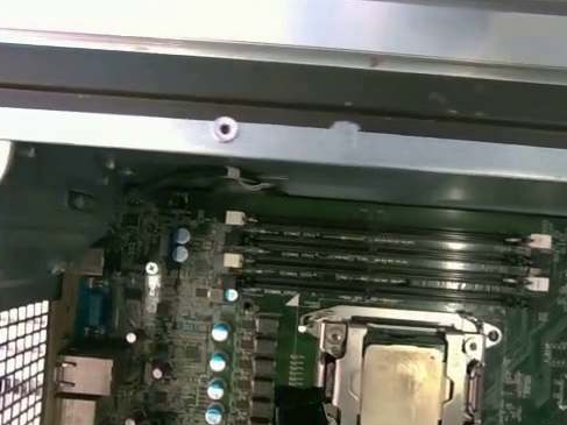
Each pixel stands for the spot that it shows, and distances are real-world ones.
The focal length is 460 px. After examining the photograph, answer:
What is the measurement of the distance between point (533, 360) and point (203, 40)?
24.8cm

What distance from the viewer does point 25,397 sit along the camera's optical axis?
0.583 ft

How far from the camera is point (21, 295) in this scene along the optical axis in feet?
0.559

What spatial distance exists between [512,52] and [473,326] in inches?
6.22

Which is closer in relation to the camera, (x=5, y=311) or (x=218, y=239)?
(x=5, y=311)

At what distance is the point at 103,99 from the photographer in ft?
0.290

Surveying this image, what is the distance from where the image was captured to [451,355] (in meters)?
0.228

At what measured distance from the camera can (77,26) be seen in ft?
0.861

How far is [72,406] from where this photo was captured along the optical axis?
0.201 m

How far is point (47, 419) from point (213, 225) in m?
0.116

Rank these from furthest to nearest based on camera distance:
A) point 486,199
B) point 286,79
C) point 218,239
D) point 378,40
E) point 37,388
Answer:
point 378,40, point 218,239, point 486,199, point 37,388, point 286,79

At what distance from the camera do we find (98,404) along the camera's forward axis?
205mm

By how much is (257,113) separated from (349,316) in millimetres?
165

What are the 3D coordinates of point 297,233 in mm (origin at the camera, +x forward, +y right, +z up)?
(235, 7, -11)

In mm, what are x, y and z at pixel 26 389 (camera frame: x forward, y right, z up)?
(179, -104, -71)

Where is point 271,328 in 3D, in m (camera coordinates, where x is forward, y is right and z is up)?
(0.227, -0.006, -0.058)

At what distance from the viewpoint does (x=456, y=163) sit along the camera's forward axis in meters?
0.090

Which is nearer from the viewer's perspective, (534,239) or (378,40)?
(534,239)

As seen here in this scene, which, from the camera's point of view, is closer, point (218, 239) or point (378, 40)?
point (218, 239)

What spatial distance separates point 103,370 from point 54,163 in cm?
11.3

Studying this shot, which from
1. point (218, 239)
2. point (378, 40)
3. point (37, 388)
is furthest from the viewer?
point (378, 40)

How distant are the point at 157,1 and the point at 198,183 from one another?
12.1 cm

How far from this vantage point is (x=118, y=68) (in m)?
0.088
